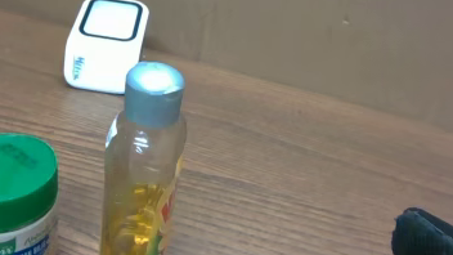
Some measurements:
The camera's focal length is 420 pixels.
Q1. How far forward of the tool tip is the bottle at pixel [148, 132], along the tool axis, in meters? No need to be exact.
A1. 0.11 m

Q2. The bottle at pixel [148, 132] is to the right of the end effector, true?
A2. Nope

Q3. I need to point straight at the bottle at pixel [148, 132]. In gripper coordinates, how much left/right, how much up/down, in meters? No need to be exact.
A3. Left: 0.02 m / down: 0.05 m

